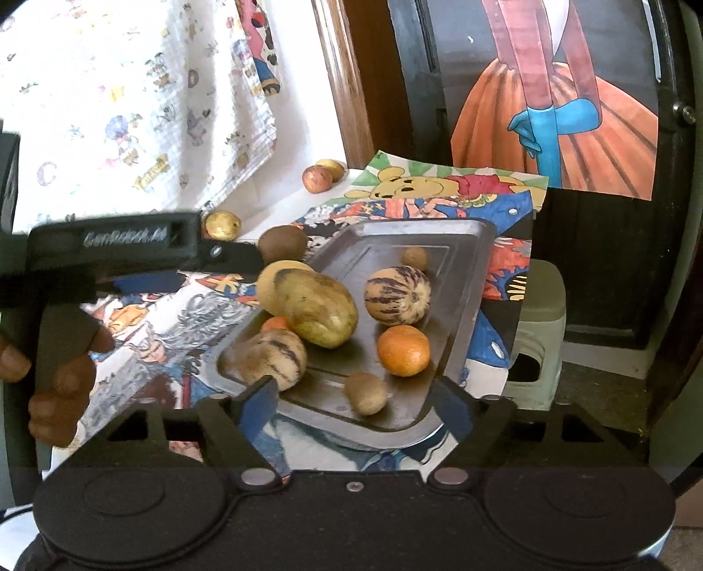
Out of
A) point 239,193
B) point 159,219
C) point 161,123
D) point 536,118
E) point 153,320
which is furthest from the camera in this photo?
point 536,118

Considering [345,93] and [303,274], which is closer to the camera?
[303,274]

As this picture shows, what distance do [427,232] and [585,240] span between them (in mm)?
683

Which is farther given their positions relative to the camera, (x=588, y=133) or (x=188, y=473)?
(x=588, y=133)

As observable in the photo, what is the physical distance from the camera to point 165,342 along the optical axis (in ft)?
1.04

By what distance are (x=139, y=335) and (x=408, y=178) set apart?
0.54m

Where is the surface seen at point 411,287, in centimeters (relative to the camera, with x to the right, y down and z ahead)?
(4.3, -1.2, 24.6)

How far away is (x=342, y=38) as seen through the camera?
1.738 ft

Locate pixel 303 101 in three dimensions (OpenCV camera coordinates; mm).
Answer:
(-119, -465, 651)

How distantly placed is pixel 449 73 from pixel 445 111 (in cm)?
11.1

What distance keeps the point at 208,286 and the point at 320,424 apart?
0.899 ft

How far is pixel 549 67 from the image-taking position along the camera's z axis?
0.54 m

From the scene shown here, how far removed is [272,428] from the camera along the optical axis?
0.21 m

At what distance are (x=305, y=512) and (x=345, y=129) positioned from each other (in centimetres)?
75.5

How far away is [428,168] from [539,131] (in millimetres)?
349

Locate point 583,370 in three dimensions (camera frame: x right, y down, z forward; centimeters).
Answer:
(73.6, 22.0, 85.7)

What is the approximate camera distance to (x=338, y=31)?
0.52 meters

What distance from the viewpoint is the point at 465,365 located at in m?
0.22

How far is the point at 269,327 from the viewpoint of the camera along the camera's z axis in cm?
26.4

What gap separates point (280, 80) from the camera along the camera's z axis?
1.905 ft

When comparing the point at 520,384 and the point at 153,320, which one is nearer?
the point at 153,320

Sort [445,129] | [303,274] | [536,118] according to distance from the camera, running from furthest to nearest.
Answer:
[445,129]
[536,118]
[303,274]

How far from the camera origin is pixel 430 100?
0.73 meters
